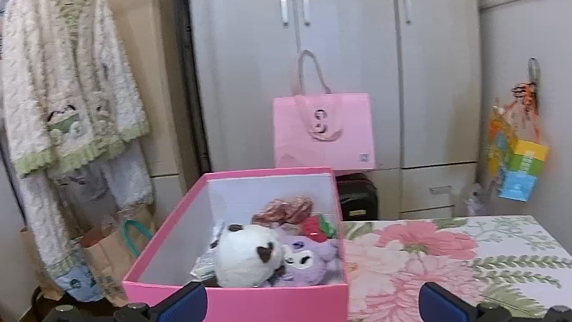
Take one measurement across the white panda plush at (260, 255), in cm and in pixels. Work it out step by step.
Physical span ≈ 8.1 cm
Endpoints: (213, 256), (288, 255)
Apparent span = √((288 − 213)² + (256 − 255)²) = 75 px
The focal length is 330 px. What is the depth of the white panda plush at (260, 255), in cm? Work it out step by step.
Distance from the camera = focal length × physical span ÷ apparent span = 330 × 8.1 ÷ 75 = 35.6 cm
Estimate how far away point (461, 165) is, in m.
1.236
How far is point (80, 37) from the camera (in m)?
0.765
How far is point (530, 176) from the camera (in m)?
0.802
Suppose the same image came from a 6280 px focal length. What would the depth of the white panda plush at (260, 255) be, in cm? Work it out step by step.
Distance from the camera = focal length × physical span ÷ apparent span = 6280 × 8.1 ÷ 75 = 678.2 cm
